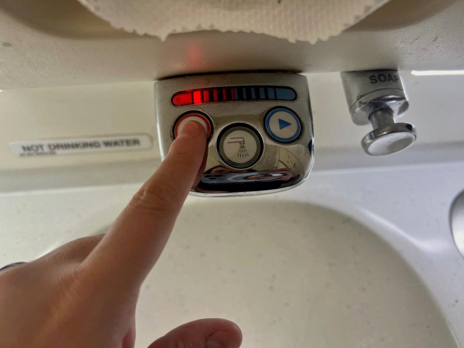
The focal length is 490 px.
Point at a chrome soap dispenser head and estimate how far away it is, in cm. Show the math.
Position in the image: (379, 109)
Opposite edges: (363, 71), (396, 151)
Apparent size = √((396 - 363)² + (151 - 71)²) = 87 px
Real size ≈ 4.5 cm
Depth = focal length · real size / apparent size = 490 · 4.5 / 87 = 25.3 cm
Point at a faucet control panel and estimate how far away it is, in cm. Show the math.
Position in the image: (241, 129)
Opposite edges: (154, 97), (312, 153)
Apparent size = √((312 - 154)² + (153 - 97)²) = 168 px
Real size ≈ 8.1 cm
Depth = focal length · real size / apparent size = 490 · 8.1 / 168 = 23.6 cm
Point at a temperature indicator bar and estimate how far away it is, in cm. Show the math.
Position in the image: (233, 95)
Opposite edges: (172, 98), (296, 92)
Apparent size = √((296 - 172)² + (98 - 92)²) = 124 px
Real size ≈ 6.0 cm
Depth = focal length · real size / apparent size = 490 · 6.0 / 124 = 23.7 cm
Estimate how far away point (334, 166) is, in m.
0.338
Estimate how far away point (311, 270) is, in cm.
33.9
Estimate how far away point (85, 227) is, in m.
0.314
